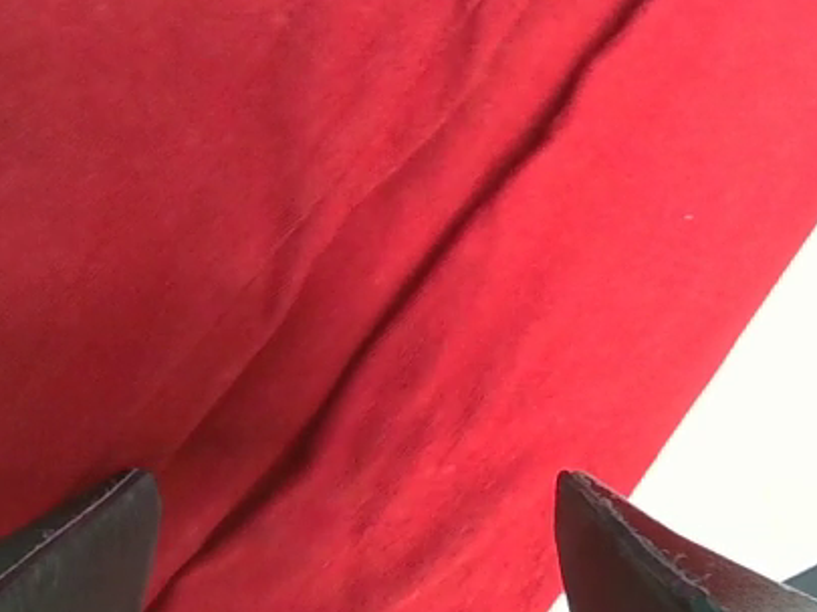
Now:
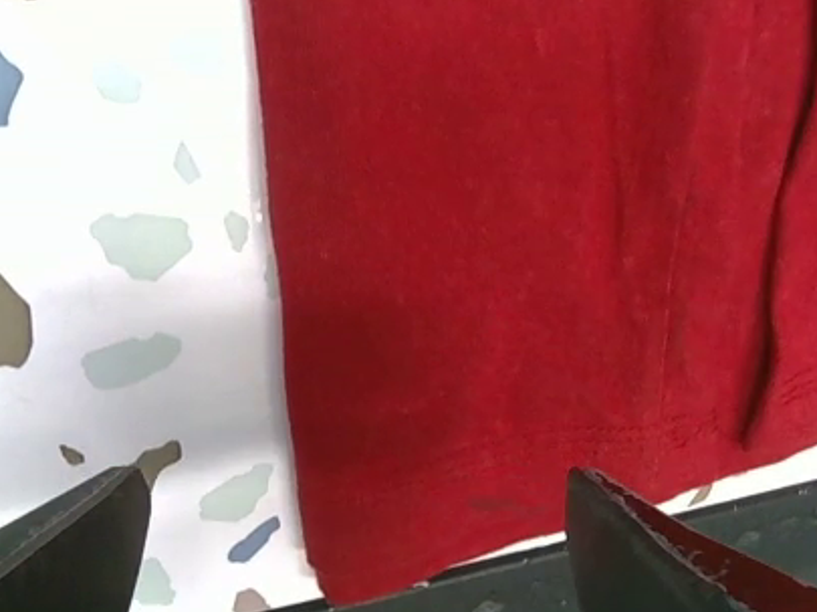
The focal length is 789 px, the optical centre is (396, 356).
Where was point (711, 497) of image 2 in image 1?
out of view
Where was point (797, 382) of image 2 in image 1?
hidden
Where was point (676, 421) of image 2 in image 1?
out of view
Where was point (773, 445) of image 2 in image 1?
out of view
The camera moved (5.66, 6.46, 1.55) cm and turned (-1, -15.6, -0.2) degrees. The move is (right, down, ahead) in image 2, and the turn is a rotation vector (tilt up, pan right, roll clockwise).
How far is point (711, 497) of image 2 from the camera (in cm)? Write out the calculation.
In image 1: out of view, so can't triangulate
Estimated depth ~ 24.1 cm
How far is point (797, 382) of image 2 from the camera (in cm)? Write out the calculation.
In image 1: hidden, so can't triangulate
Estimated depth ~ 22.3 cm
